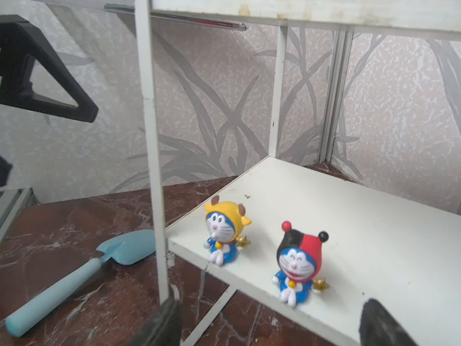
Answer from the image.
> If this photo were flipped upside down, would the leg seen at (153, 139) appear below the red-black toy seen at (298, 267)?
yes
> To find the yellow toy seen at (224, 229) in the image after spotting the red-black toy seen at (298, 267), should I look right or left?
left
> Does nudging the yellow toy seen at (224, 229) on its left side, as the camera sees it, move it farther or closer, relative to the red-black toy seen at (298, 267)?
closer
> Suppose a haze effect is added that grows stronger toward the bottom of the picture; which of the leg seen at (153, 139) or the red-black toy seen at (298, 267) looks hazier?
the red-black toy
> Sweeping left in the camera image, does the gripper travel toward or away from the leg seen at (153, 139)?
toward
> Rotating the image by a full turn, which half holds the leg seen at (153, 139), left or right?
left
